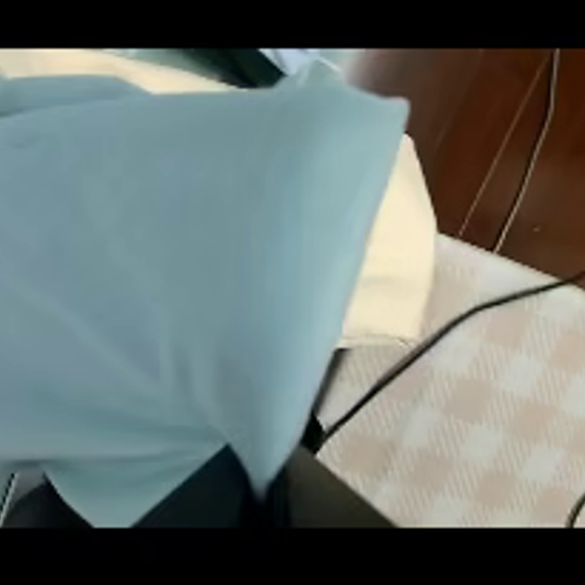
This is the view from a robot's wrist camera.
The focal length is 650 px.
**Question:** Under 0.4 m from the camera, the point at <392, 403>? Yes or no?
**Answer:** no

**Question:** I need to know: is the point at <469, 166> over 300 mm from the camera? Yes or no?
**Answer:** yes

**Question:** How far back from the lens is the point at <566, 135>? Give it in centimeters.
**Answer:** 58.8 cm

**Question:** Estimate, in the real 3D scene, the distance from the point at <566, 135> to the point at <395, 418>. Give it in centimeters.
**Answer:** 28.5 cm

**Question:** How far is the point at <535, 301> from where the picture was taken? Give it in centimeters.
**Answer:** 58.3 cm

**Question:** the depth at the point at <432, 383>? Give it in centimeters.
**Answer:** 56.3 cm

